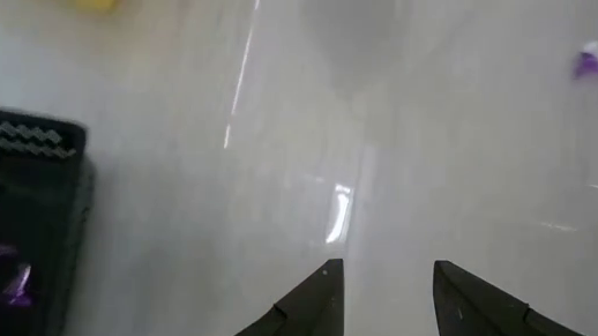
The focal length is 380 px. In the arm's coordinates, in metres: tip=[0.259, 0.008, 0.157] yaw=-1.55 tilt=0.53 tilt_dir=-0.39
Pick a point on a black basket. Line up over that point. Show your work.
Black basket: pixel (38, 171)
Spot straight below the gripper: (319, 267)
Error right in the image ≈ -0.175 m
Error up in the image ≈ 0.059 m
Image right, in the arm's axes = (cos(yaw), sin(yaw)) = (cos(-1.55), sin(-1.55)) = (0.021, -1.000)
Image up, in the arm's axes = (-sin(yaw), cos(yaw)) = (1.000, 0.021)
Move = error right * image right + error up * image up = -0.175 * (0.021, -1.000) + 0.059 * (1.000, 0.021) = (0.055, 0.176) m
New position = tip + move = (0.259, 0.008) + (0.055, 0.176) = (0.314, 0.184) m
Distance to move = sqrt(0.055^2 + 0.176^2) = 0.184 m
Lined up already (within 0.02 m)? 0.184 >= 0.02, so no
